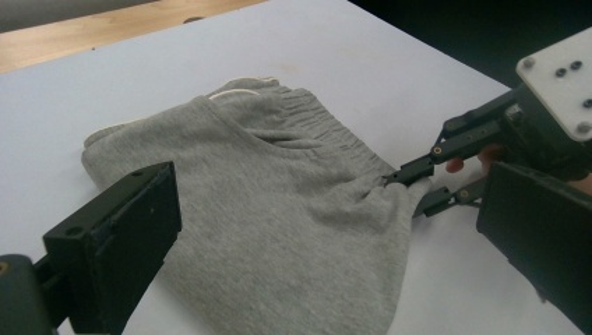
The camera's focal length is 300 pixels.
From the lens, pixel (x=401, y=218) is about 20.3 centimeters away.
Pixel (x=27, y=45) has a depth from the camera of 32.4 centimeters.
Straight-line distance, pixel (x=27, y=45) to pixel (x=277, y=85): 27.6 centimeters.
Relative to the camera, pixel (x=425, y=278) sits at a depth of 22.3 centimeters.
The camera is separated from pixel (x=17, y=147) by 22.4 centimeters.
